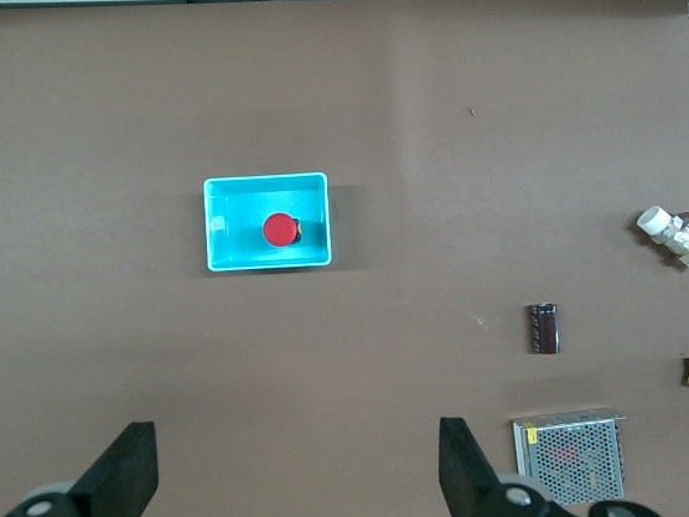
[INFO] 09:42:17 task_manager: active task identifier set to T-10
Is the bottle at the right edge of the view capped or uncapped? Capped
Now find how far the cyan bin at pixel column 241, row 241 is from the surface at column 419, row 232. ~23.3 cm
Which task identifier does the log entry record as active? T-10
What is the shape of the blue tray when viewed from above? Rectangular
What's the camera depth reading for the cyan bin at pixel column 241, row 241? The camera is 62.4 cm from the cyan bin at pixel column 241, row 241.
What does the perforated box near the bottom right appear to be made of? It appears to be made of metal.
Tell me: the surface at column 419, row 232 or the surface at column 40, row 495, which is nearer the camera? The surface at column 40, row 495 is closer.
